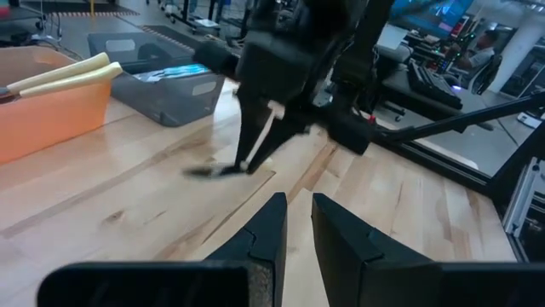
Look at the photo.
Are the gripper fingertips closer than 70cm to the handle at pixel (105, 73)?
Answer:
yes
